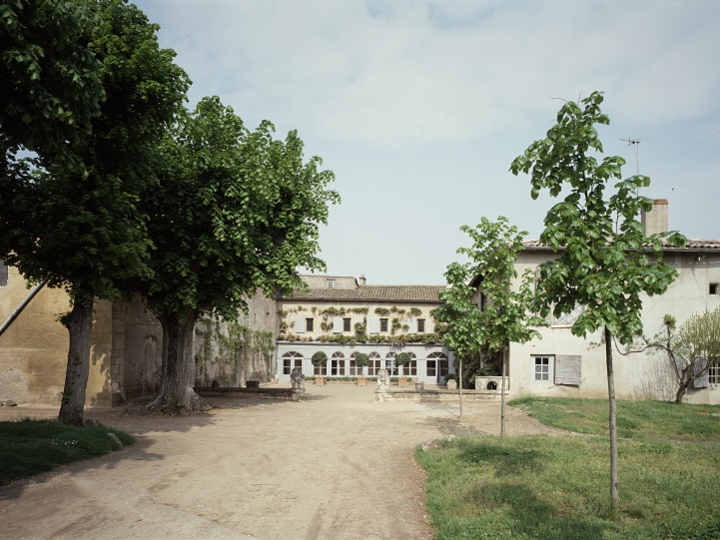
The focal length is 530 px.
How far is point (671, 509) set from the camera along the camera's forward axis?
6422 mm

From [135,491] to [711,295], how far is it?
2287 centimetres

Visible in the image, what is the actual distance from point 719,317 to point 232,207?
717 inches

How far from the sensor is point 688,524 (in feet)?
18.9

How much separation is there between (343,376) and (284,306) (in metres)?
6.89

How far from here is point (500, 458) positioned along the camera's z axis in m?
9.45

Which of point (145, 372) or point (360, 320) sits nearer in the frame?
point (145, 372)

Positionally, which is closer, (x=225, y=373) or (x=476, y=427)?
(x=476, y=427)

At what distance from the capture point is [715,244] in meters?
21.3

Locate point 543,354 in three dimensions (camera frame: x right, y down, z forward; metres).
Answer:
(7.84, 3.62, 22.44)

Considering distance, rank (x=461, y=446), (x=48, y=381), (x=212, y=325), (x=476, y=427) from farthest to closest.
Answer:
(x=212, y=325), (x=48, y=381), (x=476, y=427), (x=461, y=446)

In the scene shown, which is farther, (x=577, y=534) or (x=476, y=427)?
(x=476, y=427)

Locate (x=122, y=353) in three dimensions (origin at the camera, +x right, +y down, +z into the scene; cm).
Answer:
(-877, 310, 1959)

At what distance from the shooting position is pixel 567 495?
23.2ft

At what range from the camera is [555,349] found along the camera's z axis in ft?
73.4

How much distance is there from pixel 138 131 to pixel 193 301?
571 cm

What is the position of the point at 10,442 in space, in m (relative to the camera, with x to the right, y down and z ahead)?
(-6.04, 2.99, 9.21)

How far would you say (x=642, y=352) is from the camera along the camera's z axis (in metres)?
21.9

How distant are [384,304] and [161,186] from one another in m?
25.5

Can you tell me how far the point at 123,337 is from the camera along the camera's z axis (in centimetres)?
1966

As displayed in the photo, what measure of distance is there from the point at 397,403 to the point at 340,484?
14.0m

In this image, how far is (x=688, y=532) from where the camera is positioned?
5536mm

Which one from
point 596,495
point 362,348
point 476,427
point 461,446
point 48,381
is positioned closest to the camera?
point 596,495
